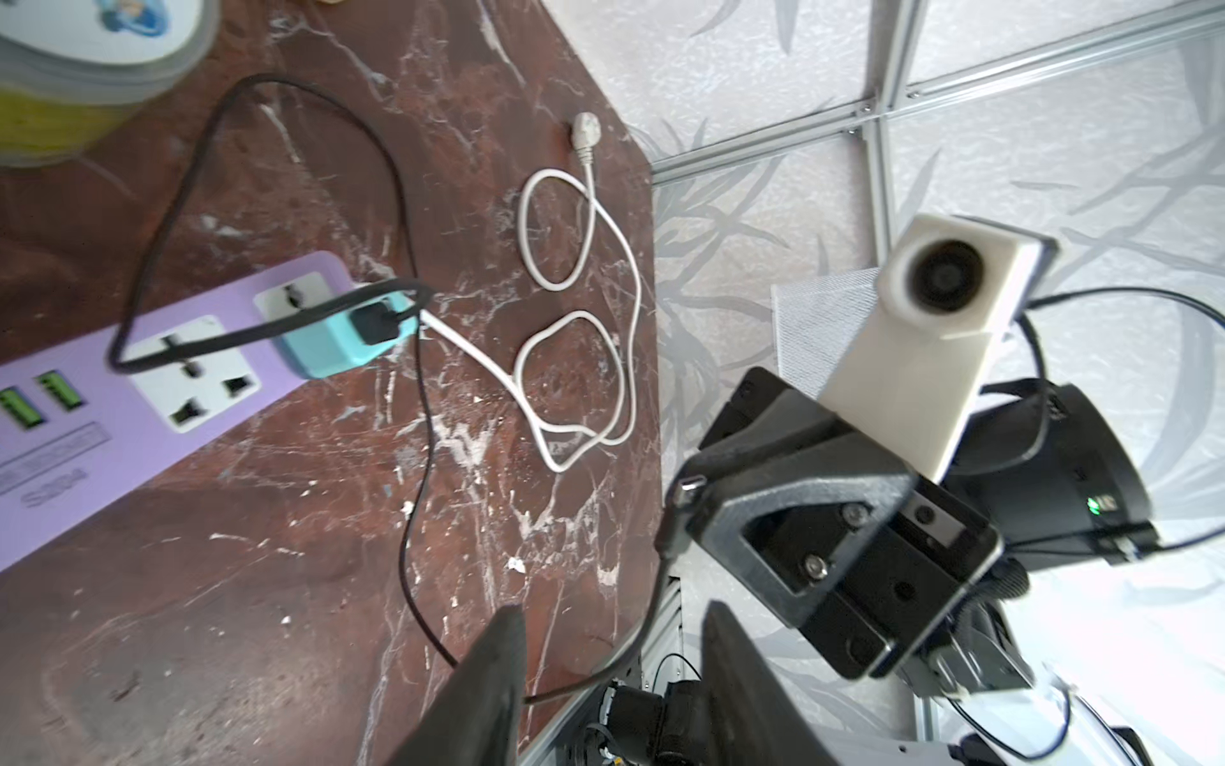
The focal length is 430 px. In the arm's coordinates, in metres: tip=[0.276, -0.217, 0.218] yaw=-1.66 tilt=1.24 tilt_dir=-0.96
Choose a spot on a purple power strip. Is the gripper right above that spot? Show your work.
Purple power strip: at (99, 448)
Spot straight below the gripper: (162, 552)
Gap right in the picture ≈ -0.032 m
Gap up in the picture ≈ 0.038 m
Picture right, in the arm's axes = (cos(yaw), sin(yaw)) = (cos(-1.66), sin(-1.66)) = (-0.089, -0.996)
Picture up, in the arm's axes = (-sin(yaw), cos(yaw)) = (0.996, -0.089)
Move = gap right · picture right + gap up · picture up = -0.032 · (-0.089, -0.996) + 0.038 · (0.996, -0.089) = (0.041, 0.028) m
Target = tip + move = (0.276, -0.217) + (0.041, 0.028) = (0.317, -0.189) m
Length of the move = √(0.041² + 0.028²) = 0.050 m
Lined up (within 0.02 m)? 0.050 ≥ 0.02, so no
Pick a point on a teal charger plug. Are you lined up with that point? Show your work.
Teal charger plug: at (338, 344)
Spot straight below the gripper: (162, 552)
Gap right in the picture ≈ 0.016 m
Gap up in the picture ≈ 0.080 m
Picture right, in the arm's axes = (cos(yaw), sin(yaw)) = (cos(-1.66), sin(-1.66)) = (-0.089, -0.996)
Picture up, in the arm's axes = (-sin(yaw), cos(yaw)) = (0.996, -0.089)
Move = gap right · picture right + gap up · picture up = 0.016 · (-0.089, -0.996) + 0.080 · (0.996, -0.089) = (0.078, -0.023) m
Target = tip + move = (0.276, -0.217) + (0.078, -0.023) = (0.354, -0.240) m
Length of the move = √(0.078² + (-0.023)²) = 0.081 m
Lined up (within 0.02 m)? 0.081 ≥ 0.02, so no
